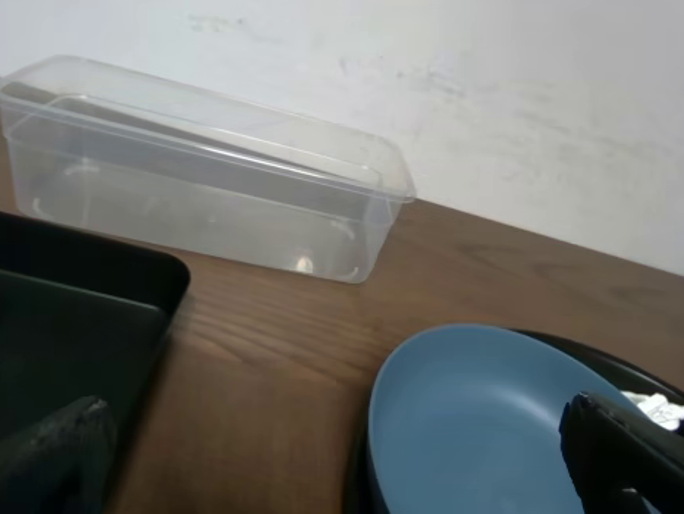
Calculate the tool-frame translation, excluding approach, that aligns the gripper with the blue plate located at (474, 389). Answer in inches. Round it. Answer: 4in to the right / 6in down.
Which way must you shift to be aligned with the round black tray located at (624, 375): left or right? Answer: Right.
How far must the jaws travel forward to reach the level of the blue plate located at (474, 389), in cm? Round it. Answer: 18cm.
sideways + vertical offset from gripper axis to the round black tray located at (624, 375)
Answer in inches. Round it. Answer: 9in to the right / 8in down.
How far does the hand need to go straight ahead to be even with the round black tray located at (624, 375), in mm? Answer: 241mm.
